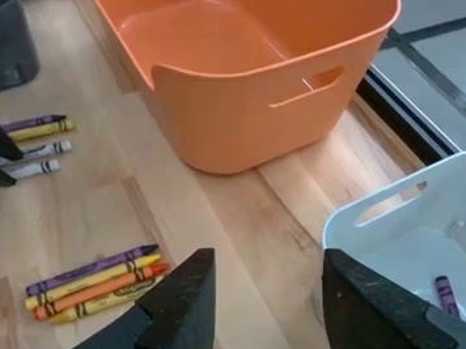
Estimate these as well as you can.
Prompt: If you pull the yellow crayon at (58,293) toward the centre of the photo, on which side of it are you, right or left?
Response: right

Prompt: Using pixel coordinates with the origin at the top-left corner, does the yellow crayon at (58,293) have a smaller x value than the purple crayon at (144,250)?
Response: yes

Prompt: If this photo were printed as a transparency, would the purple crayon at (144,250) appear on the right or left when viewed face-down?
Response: right

